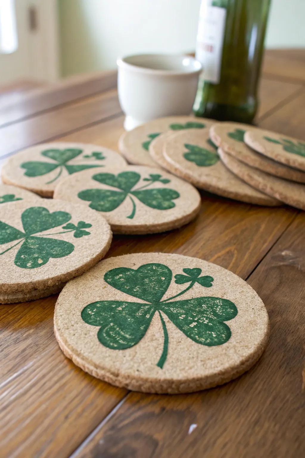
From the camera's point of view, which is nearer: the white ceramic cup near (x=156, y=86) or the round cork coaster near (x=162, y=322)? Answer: The round cork coaster is nearer the lens.
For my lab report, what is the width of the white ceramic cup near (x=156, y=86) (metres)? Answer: That'd be about 0.075 m.
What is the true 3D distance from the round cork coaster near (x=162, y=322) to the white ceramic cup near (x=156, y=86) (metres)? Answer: It's about 0.282 m.
